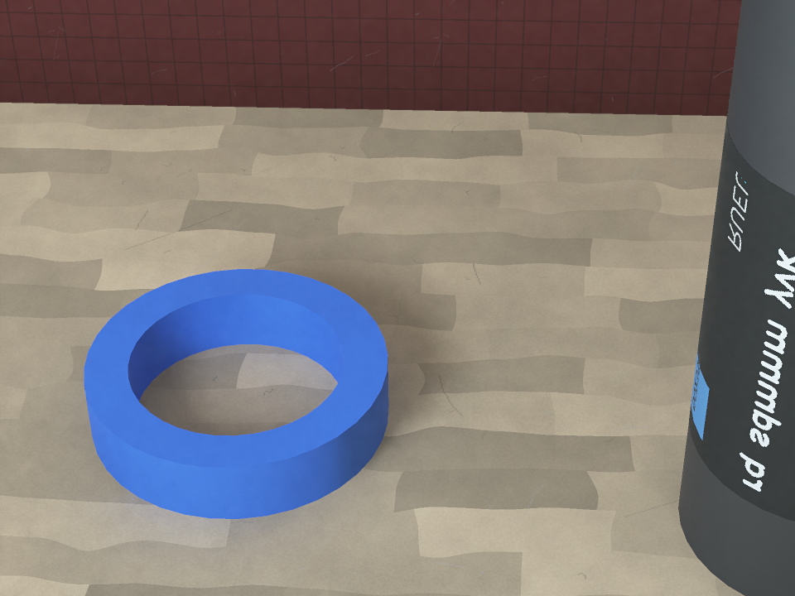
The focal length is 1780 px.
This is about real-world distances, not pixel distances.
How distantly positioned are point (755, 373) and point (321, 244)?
0.804ft

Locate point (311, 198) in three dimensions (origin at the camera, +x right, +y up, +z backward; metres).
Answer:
(-0.036, 0.042, -0.743)

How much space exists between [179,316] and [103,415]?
2.40 inches

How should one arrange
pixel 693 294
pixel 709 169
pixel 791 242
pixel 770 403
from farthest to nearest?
pixel 709 169, pixel 693 294, pixel 770 403, pixel 791 242

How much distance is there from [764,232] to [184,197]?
1.046ft

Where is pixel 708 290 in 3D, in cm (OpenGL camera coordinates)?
(9.4, 0.2, -53.5)

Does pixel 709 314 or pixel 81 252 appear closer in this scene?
pixel 709 314

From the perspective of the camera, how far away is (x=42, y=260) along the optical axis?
71.2 cm

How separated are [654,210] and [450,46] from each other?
1.220 feet

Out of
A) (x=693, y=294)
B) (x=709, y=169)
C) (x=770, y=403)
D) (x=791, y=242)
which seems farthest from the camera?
(x=709, y=169)

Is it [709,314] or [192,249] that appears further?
[192,249]

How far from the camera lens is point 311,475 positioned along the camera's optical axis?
597 mm

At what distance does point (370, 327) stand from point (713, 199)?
7.11 inches

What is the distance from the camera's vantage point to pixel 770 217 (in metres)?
0.486

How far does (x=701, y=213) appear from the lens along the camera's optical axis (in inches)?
28.82

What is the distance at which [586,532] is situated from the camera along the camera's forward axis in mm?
592

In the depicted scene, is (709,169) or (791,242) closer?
(791,242)

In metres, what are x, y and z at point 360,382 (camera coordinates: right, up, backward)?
(-0.013, -0.029, -0.616)

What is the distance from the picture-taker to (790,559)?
0.550 meters

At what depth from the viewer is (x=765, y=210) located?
48.6 cm

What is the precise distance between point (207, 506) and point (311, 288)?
0.101 metres

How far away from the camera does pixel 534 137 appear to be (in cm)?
77.7

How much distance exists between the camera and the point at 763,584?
56.2 centimetres
